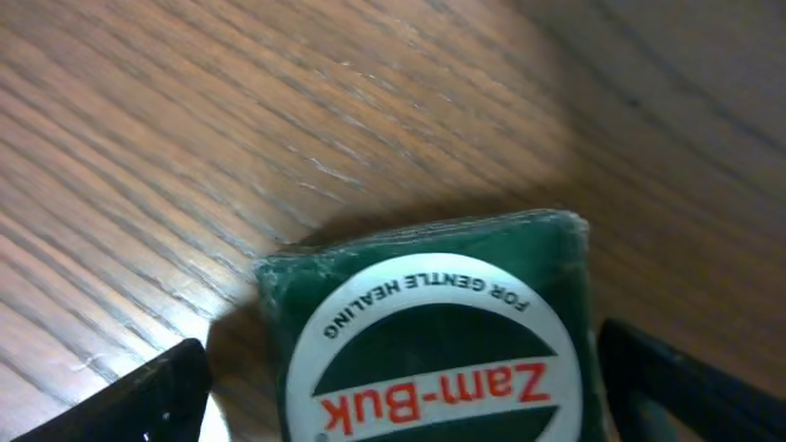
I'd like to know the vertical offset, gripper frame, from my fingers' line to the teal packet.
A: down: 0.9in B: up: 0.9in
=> B
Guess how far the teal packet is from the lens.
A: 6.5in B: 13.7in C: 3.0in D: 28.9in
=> C
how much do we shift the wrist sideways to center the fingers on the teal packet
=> right: 0.3in
